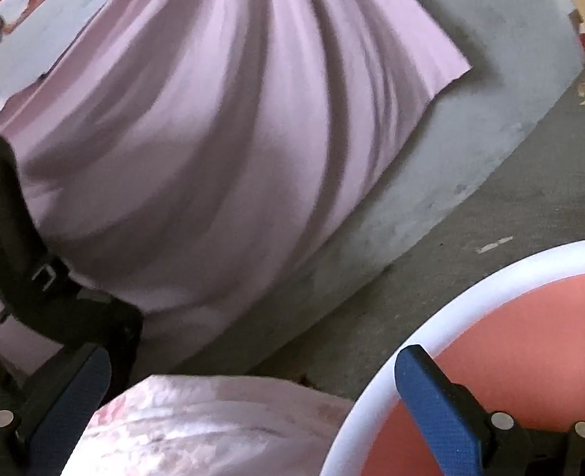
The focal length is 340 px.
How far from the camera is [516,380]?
0.192 metres

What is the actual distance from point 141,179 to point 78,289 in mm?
345

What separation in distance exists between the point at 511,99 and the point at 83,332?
5.294 ft

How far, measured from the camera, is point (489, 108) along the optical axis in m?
1.103

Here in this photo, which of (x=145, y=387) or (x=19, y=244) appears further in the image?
(x=19, y=244)

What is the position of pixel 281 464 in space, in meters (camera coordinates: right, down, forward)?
(-0.003, 0.142, 0.182)

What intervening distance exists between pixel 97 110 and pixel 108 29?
0.823 ft

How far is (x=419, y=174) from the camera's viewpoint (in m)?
1.093

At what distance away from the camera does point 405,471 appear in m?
0.172

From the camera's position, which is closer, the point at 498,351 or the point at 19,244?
the point at 498,351

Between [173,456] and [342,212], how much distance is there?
0.894 metres

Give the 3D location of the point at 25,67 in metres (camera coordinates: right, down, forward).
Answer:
(-0.806, -0.551, 0.728)

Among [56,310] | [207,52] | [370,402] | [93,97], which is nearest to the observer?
[370,402]

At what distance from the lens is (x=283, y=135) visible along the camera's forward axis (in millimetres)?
925

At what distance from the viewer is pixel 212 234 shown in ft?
3.084

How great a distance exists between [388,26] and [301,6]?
0.296 meters

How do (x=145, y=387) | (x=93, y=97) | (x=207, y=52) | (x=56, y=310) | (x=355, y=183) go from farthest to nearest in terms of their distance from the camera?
(x=355, y=183) → (x=207, y=52) → (x=93, y=97) → (x=56, y=310) → (x=145, y=387)

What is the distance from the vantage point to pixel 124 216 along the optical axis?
33.34 inches

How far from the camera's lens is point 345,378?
897 mm

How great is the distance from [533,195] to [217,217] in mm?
1029

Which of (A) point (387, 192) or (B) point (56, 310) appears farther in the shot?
(A) point (387, 192)

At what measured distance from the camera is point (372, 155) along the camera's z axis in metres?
0.991

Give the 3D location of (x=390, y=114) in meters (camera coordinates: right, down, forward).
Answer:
(0.306, -0.375, 0.974)
